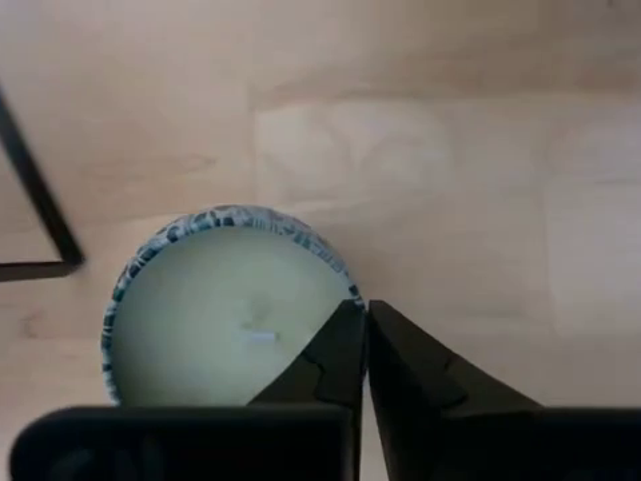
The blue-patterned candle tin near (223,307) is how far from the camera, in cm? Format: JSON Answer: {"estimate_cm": 9.5}
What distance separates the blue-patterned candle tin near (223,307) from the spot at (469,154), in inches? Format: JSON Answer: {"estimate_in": 3.7}
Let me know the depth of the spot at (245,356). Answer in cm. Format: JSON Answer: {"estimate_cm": 9.9}
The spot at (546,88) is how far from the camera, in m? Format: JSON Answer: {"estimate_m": 0.134}
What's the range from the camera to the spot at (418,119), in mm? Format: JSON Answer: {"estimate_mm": 145}
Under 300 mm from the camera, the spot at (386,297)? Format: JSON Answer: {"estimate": true}
